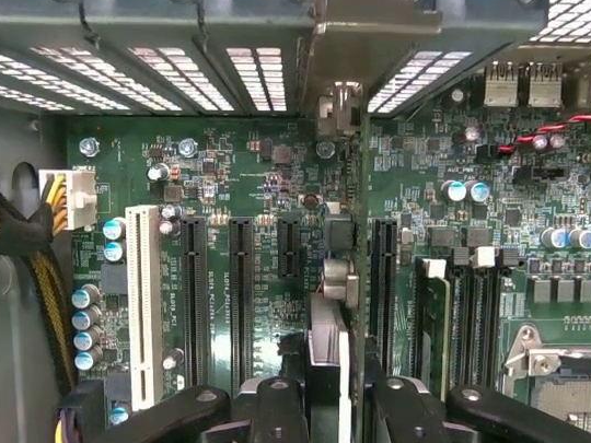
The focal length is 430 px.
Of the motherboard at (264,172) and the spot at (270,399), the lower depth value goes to the spot at (270,399).
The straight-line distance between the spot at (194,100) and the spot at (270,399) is 10.1 centimeters.
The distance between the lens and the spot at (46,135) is 17.9 centimeters.
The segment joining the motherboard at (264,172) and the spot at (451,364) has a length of 12.0 centimeters.
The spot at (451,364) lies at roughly 19.2 centimeters from the camera.
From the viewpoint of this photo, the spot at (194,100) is 14.9 centimeters away.
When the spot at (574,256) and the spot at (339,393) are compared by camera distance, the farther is the spot at (574,256).
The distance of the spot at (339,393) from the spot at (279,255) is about 7.7 centimeters.
